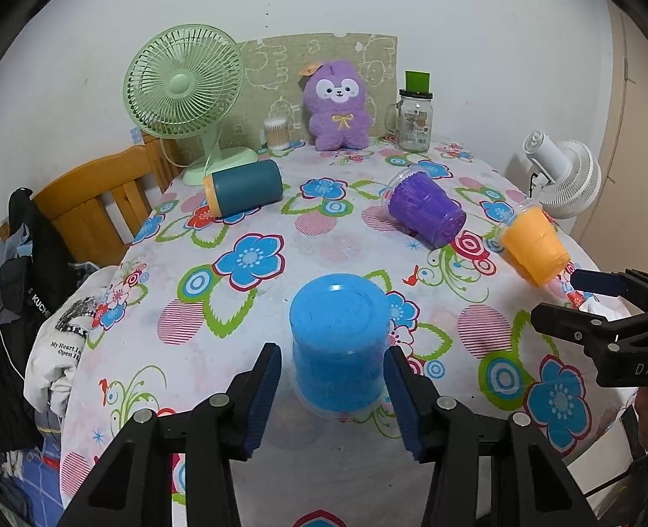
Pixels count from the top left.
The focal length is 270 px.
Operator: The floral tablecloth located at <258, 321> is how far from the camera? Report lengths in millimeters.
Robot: 232 mm
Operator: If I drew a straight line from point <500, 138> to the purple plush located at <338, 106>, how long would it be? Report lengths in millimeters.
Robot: 562 mm
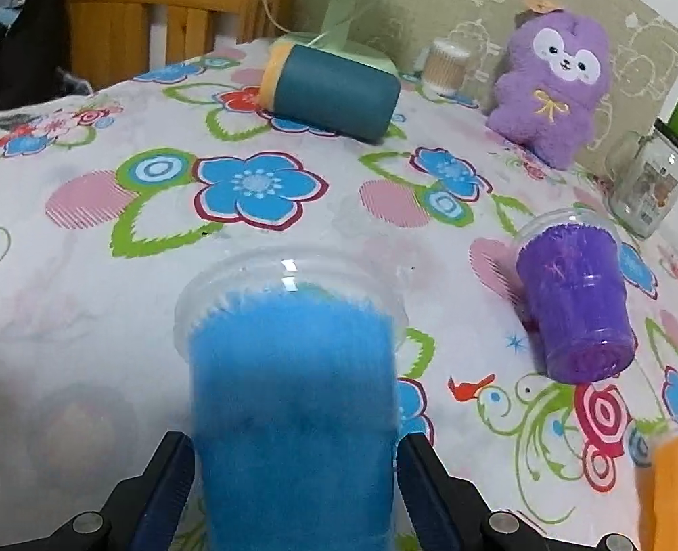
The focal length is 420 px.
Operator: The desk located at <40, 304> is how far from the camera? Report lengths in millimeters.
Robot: 160 mm
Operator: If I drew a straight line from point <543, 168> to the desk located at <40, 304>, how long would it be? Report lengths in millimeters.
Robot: 504 mm
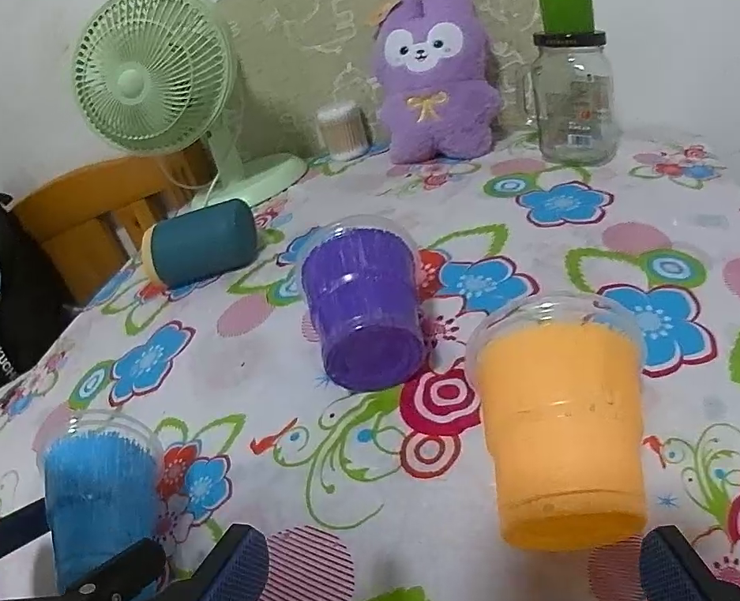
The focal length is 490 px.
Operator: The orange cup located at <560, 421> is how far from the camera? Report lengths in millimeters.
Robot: 147 mm
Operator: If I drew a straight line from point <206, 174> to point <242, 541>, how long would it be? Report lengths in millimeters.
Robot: 760 mm
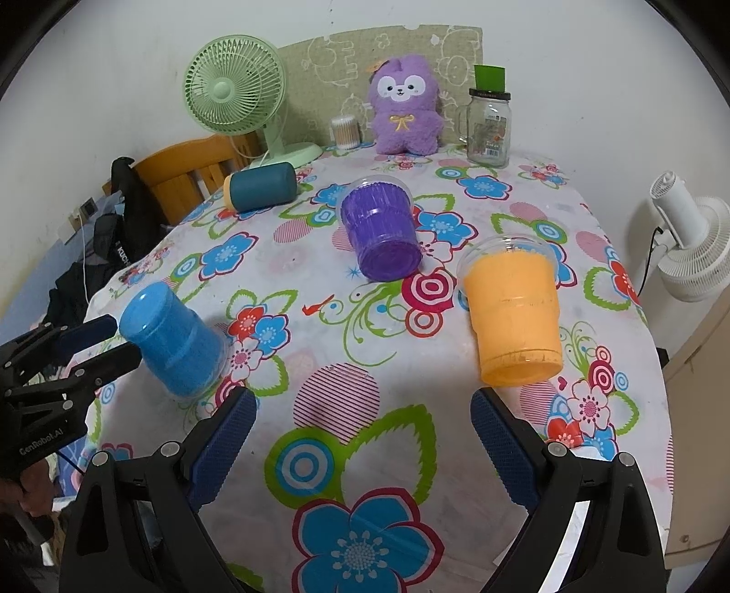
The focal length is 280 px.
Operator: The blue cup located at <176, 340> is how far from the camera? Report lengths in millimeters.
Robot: 166 mm
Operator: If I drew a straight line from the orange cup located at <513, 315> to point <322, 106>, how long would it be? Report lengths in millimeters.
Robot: 635 mm
